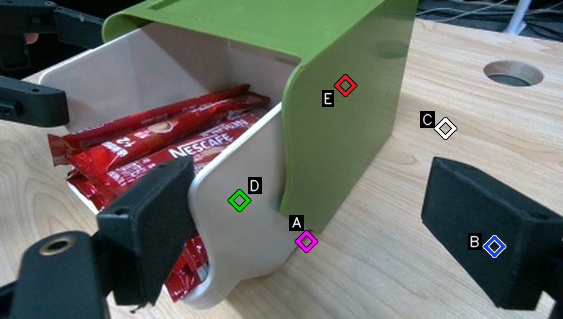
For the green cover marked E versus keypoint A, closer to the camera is the green cover marked E.
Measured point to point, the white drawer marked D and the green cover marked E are eight centimetres apart.
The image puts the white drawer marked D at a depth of ten centimetres.
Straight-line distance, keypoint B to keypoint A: fourteen centimetres.
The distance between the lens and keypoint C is twenty-five centimetres.
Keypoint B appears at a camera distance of seven centimetres.
